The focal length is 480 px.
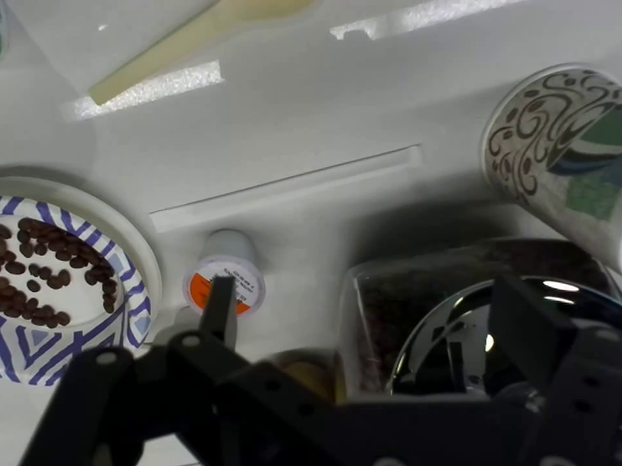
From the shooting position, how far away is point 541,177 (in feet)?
0.823

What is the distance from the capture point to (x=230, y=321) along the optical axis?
0.138 m

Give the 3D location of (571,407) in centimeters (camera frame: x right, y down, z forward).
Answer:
(4.6, 3.1, 8.8)

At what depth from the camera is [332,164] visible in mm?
297

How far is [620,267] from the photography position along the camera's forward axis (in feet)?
0.712

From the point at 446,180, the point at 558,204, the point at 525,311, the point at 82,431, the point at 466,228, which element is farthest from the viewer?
the point at 466,228

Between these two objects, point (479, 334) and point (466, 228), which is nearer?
point (479, 334)

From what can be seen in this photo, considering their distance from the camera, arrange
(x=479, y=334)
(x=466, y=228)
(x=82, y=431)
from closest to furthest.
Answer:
(x=82, y=431), (x=479, y=334), (x=466, y=228)

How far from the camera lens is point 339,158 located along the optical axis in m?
0.295

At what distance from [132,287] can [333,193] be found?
0.458 ft

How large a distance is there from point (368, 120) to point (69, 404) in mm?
233

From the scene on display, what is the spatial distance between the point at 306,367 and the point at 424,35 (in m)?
0.237

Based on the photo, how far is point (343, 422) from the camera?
80 millimetres

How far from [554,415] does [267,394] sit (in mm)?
49

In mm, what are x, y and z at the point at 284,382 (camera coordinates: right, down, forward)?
(-5, 29, 92)

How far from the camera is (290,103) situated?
27.4 centimetres

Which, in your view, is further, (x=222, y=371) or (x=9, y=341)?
(x=9, y=341)

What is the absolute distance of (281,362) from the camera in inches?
14.86

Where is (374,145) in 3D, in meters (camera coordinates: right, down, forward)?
(0.038, -0.053, 0.292)

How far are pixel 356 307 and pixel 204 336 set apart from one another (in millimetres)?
157

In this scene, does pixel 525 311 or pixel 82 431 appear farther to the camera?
pixel 525 311

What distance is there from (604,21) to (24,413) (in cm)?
49.4

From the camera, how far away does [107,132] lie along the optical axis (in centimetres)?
27.2
